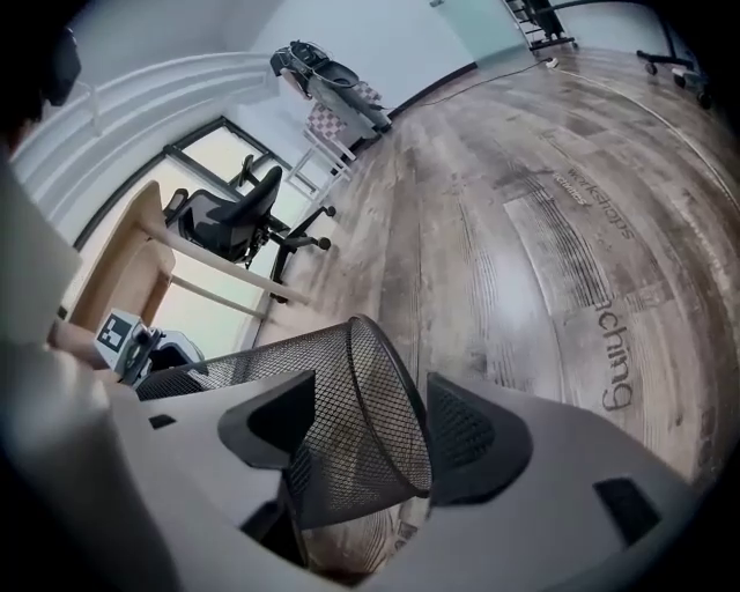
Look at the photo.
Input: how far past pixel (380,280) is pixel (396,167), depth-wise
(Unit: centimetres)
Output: roughly 32.3 cm
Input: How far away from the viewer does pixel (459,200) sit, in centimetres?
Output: roughly 36.2 cm
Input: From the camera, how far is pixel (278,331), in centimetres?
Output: roughly 81.8 cm
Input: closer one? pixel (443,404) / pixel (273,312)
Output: pixel (443,404)
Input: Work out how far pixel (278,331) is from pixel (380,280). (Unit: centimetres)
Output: roughly 66.9 cm
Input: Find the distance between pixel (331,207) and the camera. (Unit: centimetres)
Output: roughly 106.2 cm
